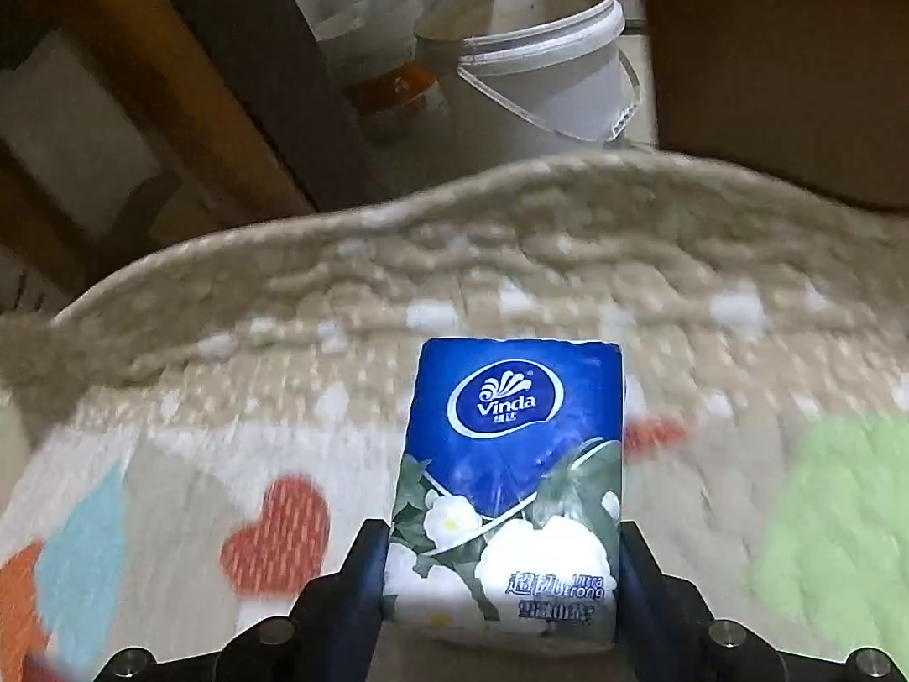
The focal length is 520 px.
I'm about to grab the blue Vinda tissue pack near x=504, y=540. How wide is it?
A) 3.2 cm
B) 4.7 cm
B
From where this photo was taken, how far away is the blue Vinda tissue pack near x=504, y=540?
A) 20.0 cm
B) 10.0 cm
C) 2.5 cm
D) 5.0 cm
B
